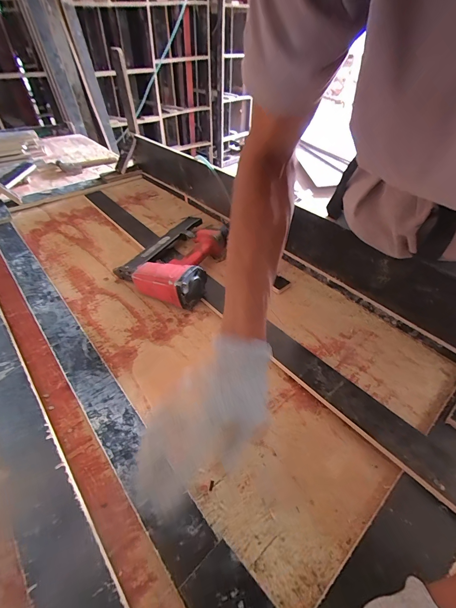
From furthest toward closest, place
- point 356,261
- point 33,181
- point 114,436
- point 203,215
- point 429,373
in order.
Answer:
point 33,181, point 203,215, point 356,261, point 429,373, point 114,436

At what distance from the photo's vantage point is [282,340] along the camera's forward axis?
57.1cm

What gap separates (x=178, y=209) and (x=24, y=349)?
660mm

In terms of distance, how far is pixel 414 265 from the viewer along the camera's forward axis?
542 mm

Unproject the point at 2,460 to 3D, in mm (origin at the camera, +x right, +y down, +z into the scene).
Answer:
(-304, 211, 401)

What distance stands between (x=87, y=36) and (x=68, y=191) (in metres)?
0.962

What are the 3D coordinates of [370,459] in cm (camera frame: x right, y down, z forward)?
(20.6, 22.4, 42.9)

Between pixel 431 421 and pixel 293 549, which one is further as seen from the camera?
pixel 431 421

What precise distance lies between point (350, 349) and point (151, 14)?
2579 mm

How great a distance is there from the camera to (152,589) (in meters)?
0.323

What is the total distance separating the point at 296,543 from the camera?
35.4 cm

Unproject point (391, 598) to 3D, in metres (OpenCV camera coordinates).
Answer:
(0.157, 0.282, 0.285)

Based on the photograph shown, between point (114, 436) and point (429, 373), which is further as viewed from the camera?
point (429, 373)

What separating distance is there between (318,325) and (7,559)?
1.880 feet

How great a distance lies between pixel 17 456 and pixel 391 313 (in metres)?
0.686

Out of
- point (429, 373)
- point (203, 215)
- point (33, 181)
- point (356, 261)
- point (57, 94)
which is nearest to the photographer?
point (429, 373)

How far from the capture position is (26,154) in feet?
4.171

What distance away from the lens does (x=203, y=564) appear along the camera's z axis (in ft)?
1.036

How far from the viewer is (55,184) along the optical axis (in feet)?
3.606

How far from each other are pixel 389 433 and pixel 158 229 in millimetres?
772

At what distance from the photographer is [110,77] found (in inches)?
71.56

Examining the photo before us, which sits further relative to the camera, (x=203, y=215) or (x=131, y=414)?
(x=203, y=215)

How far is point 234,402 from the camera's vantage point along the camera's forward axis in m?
0.314
